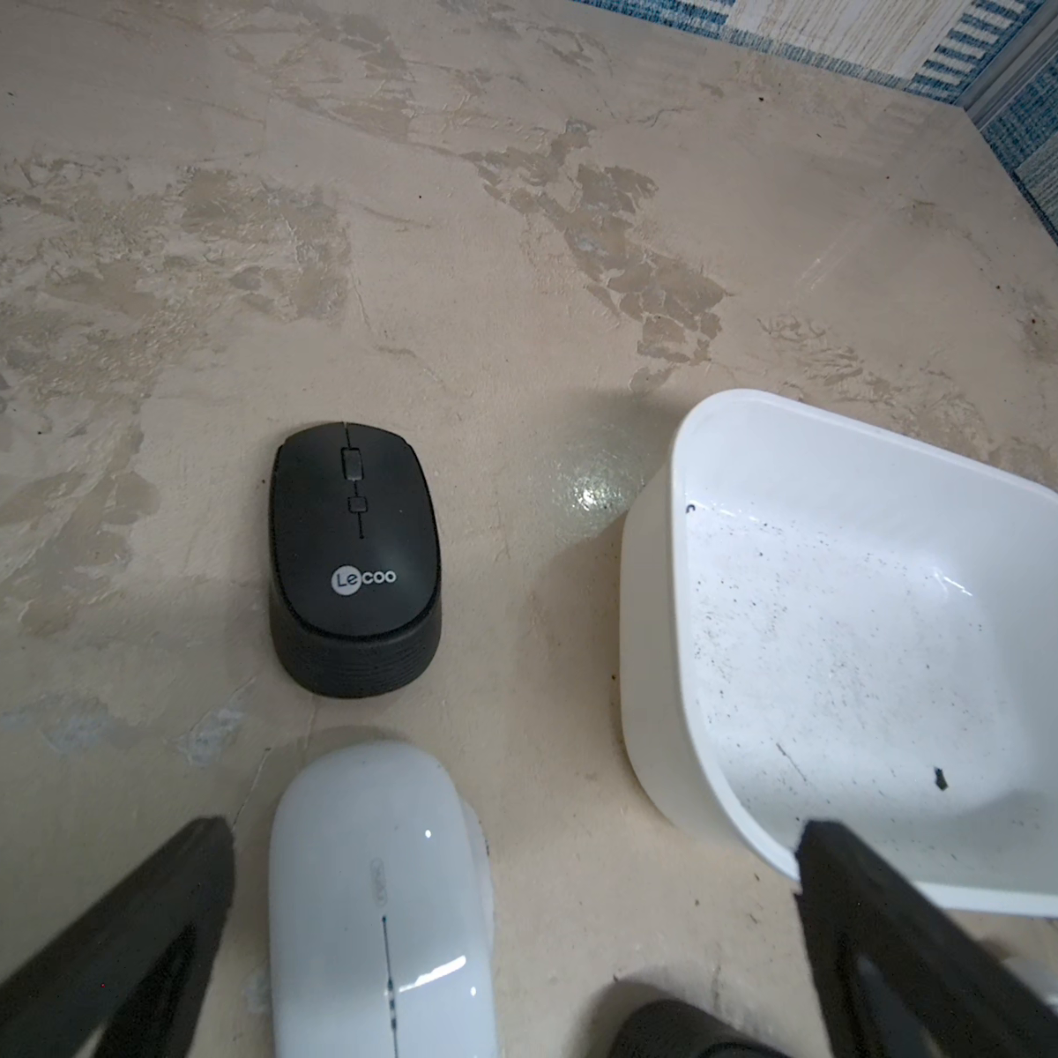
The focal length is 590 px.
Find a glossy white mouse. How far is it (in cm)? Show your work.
Location: (382, 905)
Endpoints: (269, 904), (492, 897)
Span in pixels = √((492 − 269)² + (904 − 897)²) = 223 px
Actual span ≈ 6.0 cm
Depth = focal length × actual span / span in pixels = 590 × 6.0 / 223 = 15.9 cm
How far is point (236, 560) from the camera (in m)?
0.209
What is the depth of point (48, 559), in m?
0.191
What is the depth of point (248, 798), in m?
0.182
